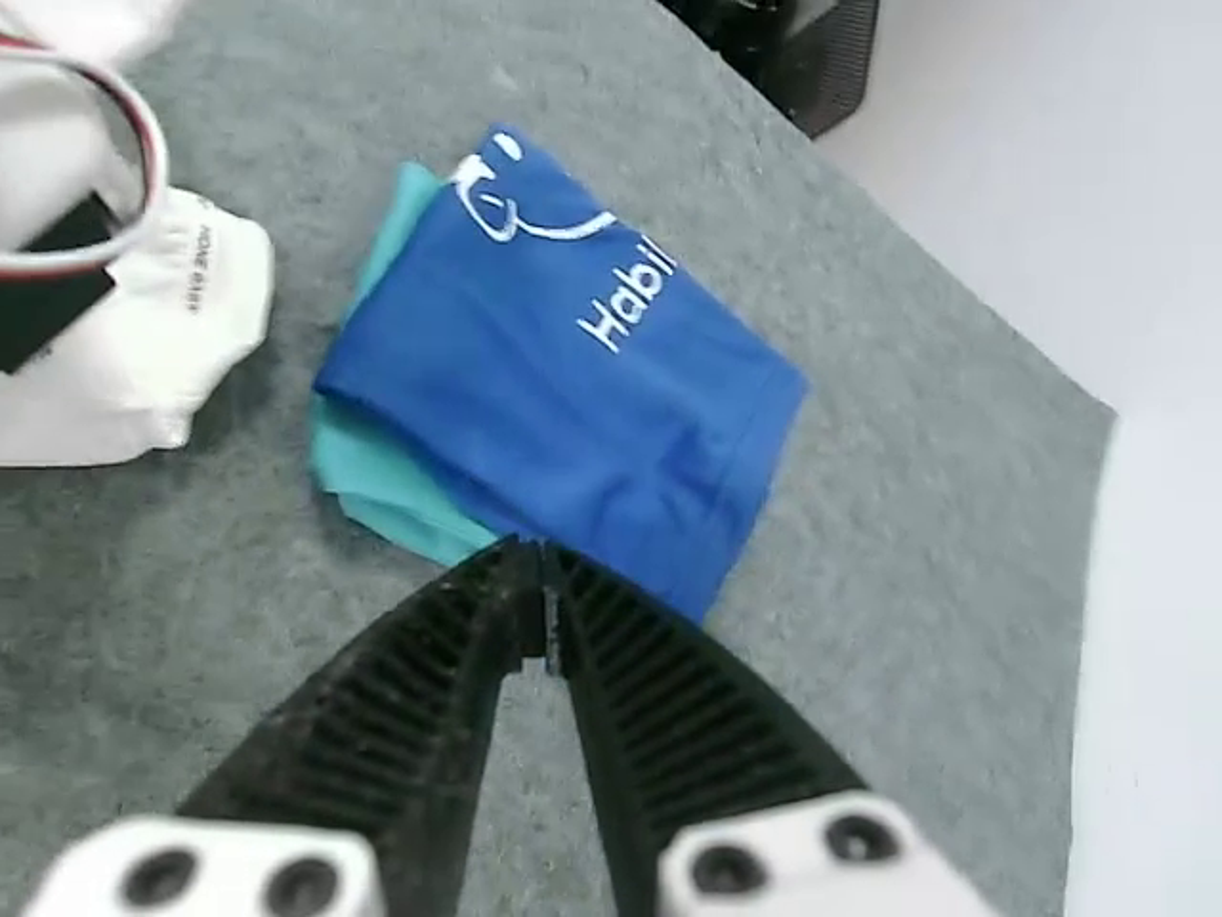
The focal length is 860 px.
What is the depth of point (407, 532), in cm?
30.3
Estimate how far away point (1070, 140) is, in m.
0.742
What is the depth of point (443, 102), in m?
0.371
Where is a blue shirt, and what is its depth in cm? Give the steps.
Location: (556, 402)
Edge pixels: (402, 249), (753, 525)
Size in the image = sqrt((753 - 402)^2 + (525 - 249)^2) = 447 px
Actual size: about 17.5 cm
Depth = focal length * actual size / size in the image = 860 * 17.5 / 447 = 33.7 cm
